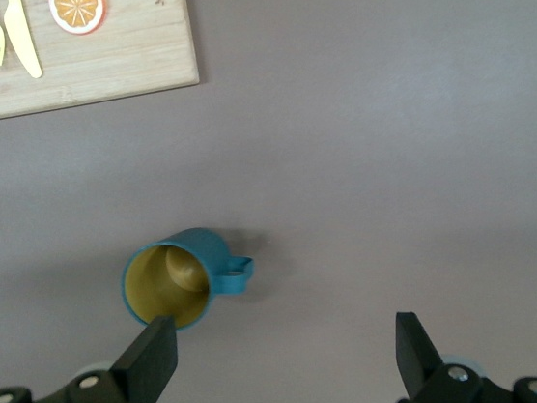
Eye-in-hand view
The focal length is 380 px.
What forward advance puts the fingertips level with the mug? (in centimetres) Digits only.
24.3
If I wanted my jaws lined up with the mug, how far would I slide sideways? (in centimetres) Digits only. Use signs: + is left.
13.8
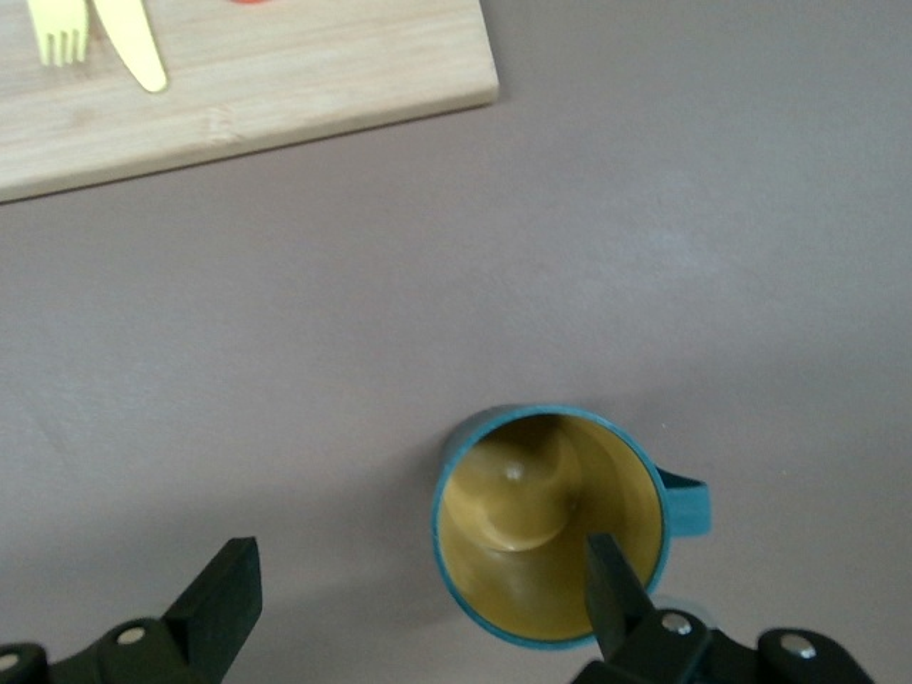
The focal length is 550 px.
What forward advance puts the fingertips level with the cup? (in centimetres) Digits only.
11.2
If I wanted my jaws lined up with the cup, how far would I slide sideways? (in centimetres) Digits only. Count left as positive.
-5.2
